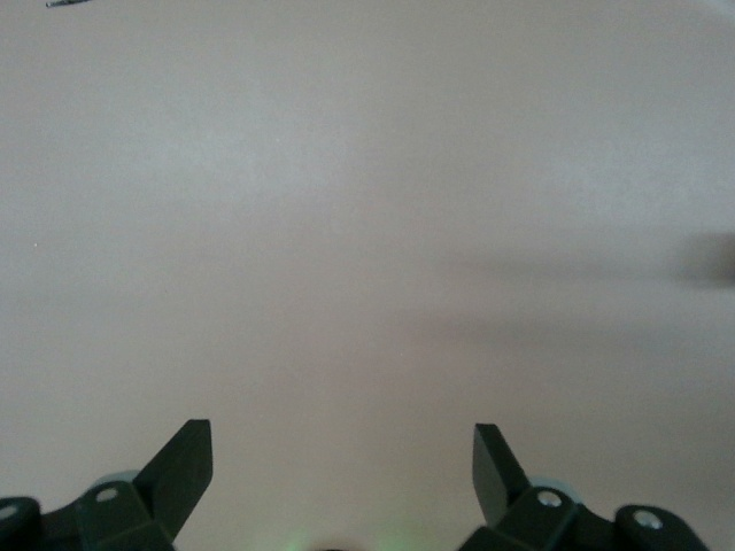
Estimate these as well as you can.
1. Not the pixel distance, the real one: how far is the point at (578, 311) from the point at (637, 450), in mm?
243 mm.
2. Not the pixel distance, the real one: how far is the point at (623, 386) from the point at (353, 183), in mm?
496 mm.
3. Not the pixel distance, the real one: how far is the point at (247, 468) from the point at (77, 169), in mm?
507 mm.
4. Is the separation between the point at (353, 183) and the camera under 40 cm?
Nope.
